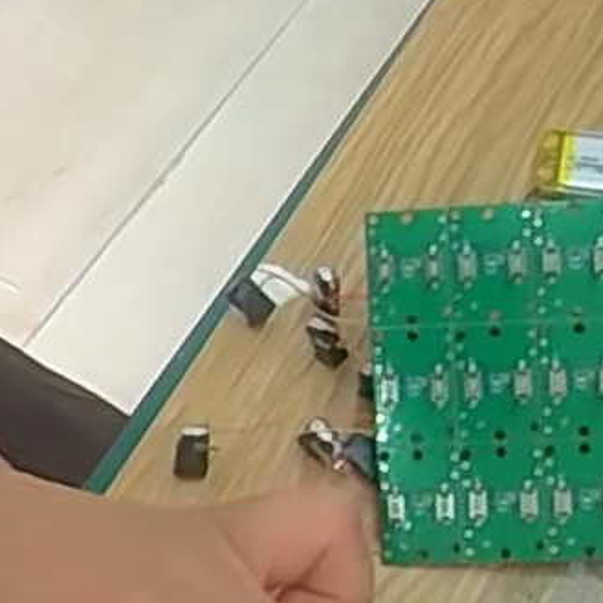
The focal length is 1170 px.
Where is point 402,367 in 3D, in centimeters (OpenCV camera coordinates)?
(2.2, 1.5, 25.8)

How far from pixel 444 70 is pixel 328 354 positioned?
96mm

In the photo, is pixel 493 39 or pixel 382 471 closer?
pixel 382 471

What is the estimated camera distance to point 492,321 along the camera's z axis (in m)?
0.255

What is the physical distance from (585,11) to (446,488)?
155mm

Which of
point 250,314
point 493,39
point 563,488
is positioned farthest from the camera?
point 493,39

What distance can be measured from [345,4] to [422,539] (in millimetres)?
1133

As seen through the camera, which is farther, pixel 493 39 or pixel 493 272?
pixel 493 39

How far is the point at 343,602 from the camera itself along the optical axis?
222 mm

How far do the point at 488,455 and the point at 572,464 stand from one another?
18 mm

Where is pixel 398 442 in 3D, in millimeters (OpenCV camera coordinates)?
(22, 31, 258)

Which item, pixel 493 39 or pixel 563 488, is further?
pixel 493 39

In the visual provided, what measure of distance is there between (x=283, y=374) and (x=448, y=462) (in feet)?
0.158

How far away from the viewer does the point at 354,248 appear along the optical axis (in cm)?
29.4

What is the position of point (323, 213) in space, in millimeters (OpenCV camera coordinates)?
(6, -23, 300)

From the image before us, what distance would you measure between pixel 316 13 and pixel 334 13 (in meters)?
0.021

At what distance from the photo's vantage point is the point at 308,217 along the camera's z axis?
0.982ft

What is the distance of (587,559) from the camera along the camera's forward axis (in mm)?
254

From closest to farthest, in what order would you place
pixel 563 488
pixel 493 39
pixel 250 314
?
pixel 563 488 < pixel 250 314 < pixel 493 39

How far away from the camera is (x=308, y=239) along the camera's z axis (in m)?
0.295

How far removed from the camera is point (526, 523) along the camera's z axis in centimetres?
25.3

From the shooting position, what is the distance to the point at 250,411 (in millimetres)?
272

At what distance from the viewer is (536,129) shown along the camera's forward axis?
1.028ft
